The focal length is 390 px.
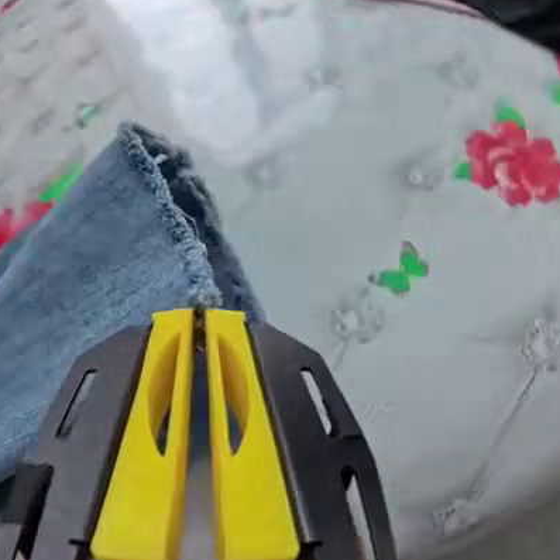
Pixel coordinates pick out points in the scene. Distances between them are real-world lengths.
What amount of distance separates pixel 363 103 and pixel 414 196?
96mm

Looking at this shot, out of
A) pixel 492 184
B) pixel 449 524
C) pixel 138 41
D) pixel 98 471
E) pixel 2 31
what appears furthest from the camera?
pixel 2 31

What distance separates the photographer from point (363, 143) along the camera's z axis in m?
0.293

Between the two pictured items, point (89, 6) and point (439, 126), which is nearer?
point (439, 126)

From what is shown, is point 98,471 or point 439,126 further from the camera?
point 439,126

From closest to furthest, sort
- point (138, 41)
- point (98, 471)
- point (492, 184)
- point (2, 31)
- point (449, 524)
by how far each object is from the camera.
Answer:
point (98, 471), point (449, 524), point (492, 184), point (138, 41), point (2, 31)

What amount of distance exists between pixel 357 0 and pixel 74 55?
1.260 ft

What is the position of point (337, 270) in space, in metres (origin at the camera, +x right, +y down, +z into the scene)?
(0.037, -0.007, 0.256)

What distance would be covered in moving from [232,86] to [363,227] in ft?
0.633

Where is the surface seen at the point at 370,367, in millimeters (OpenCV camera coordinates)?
(54, 49, 228)

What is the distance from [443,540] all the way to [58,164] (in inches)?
18.36

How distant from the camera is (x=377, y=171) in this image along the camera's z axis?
280mm

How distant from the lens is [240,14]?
399 mm

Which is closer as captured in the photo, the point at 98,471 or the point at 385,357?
the point at 98,471

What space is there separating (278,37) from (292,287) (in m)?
0.269

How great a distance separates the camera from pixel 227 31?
0.389 meters

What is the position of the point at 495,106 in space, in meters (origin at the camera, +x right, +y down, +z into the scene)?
(0.176, -0.136, 0.283)

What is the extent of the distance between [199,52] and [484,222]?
1.060ft

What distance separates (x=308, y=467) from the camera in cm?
7.3

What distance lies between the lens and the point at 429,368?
0.221m

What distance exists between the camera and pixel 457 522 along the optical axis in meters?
0.185

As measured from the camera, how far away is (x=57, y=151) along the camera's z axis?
38.4cm

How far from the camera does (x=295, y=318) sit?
0.819 feet
